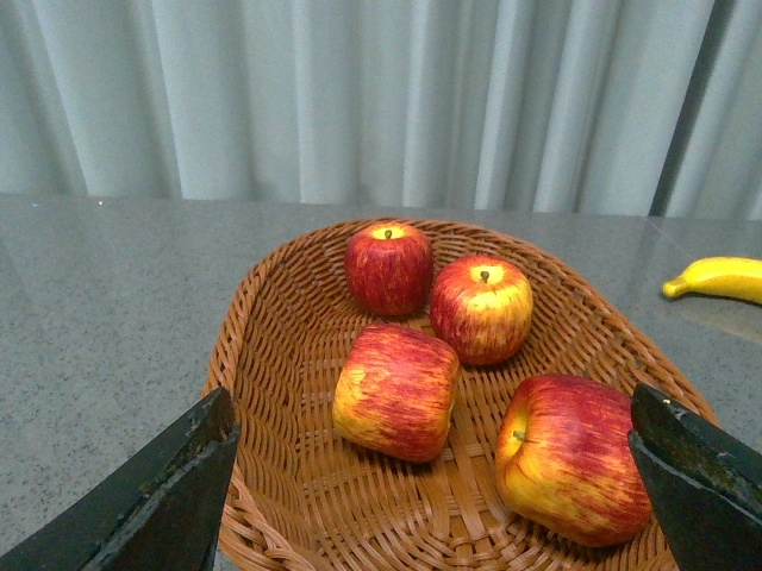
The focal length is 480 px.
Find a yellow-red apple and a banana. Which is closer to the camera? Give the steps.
Yellow-red apple: at (482, 302), depth ~ 29.8 cm
Banana: at (723, 276), depth ~ 43.8 cm
Depths: 29.8 < 43.8
Closer: yellow-red apple
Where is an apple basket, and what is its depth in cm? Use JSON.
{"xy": [316, 502], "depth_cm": 23.5}
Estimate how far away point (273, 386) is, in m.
0.28
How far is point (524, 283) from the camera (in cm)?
31.2
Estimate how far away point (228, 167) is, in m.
0.65
